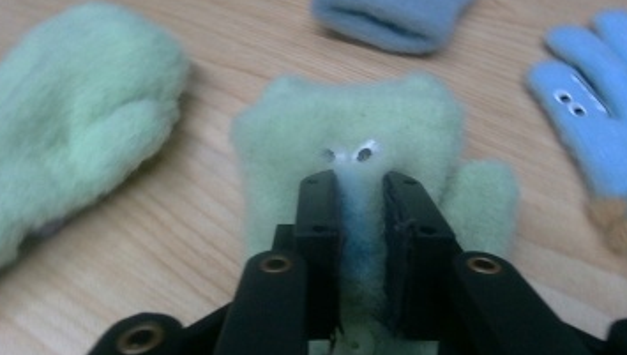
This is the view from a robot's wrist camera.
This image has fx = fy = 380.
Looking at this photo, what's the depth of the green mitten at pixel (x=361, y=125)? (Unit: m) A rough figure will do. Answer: The depth is 0.10 m.
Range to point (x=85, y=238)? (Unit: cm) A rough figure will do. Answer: 12 cm.
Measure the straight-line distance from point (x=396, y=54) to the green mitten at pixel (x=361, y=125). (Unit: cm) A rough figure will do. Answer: 8 cm
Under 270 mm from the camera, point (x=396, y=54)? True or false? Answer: true
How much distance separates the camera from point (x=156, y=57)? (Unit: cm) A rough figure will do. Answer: That's 13 cm.
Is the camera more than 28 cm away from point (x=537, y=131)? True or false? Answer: false
